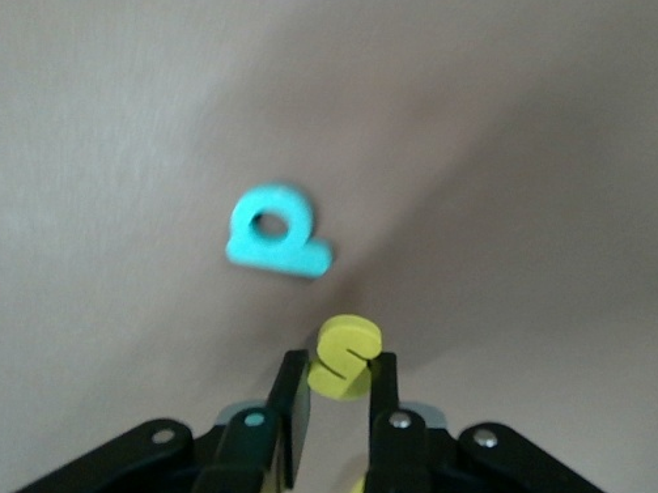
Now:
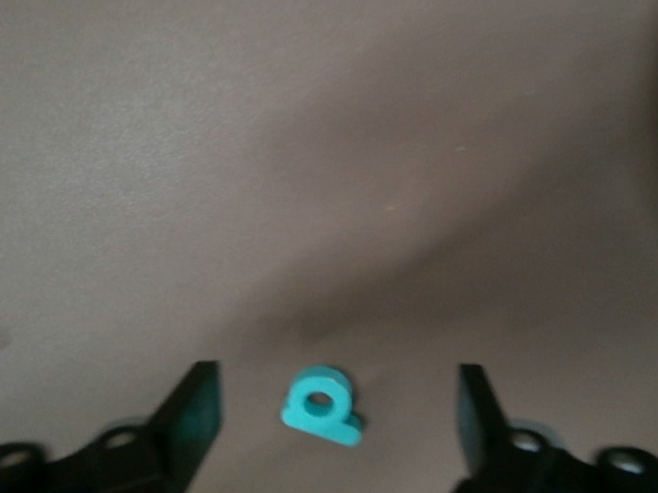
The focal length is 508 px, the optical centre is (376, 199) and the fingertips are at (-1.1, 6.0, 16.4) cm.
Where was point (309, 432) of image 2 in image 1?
[261, 264]
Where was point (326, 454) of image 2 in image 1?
[284, 290]
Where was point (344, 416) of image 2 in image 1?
[305, 238]
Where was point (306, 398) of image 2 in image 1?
[256, 222]
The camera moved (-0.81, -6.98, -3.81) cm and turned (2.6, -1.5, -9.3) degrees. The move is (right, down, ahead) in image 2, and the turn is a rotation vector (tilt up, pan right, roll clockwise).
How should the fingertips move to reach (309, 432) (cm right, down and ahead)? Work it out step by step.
Same point in image 1: (261, 264)
Lens distortion: small
Corrected for the turn = (261, 264) rotated by (-2.6, 1.5, 9.3) degrees = (263, 269)
Parallax in y = 269 − 432 = -163 px
Pixels from centre = 269 − 199 = 70 px
Depth = (focal length × move down − pixels from centre × move ahead) ÷ parallax = (508 × (-6.98) − 70 × (-3.81)) ÷ (-163) = (-3545.84 − (-266.7)) ÷ (-163) = -3279.14 ÷ (-163) = 20.1 cm
Right of the camera = (x − centre x) × depth ÷ focal length = (309 − 376) × 20.1 ÷ 508 = -2.7 cm
Down from the camera = (y − centre y) × depth ÷ focal length = (432 − 199) × 20.1 ÷ 508 = 9.2 cm
Offset = (right, down, depth) − fingertips = (-2.7, 9.2, 20.1) − (-1.1, 6.0, 16.4) = (-1.6, 3.2, 3.7) cm
Would closing now pinch that exact spot? no
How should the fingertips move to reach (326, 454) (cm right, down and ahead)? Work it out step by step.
Same point in image 1: (284, 290)
Lens distortion: small
Corrected for the turn = (284, 290) rotated by (-2.6, 1.5, 9.3) degrees = (282, 298)
Parallax in y = 298 − 454 = -156 px
Pixels from centre = 298 − 199 = 99 px
Depth = (focal length × move down − pixels from centre × move ahead) ÷ parallax = (508 × (-6.98) − 99 × (-3.81)) ÷ (-156) = (-3545.84 − (-377.19)) ÷ (-156) = -3168.65 ÷ (-156) = 20.3 cm
Right of the camera = (x − centre x) × depth ÷ focal length = (326 − 376) × 20.3 ÷ 508 = -2.0 cm
Down from the camera = (y − centre y) × depth ÷ focal length = (454 − 199) × 20.3 ÷ 508 = 10.2 cm
Offset = (right, down, depth) − fingertips = (-2.0, 10.2, 20.3) − (-1.1, 6.0, 16.4) = (-0.9, 4.2, 3.9) cm
Would closing now pinch that exact spot? no
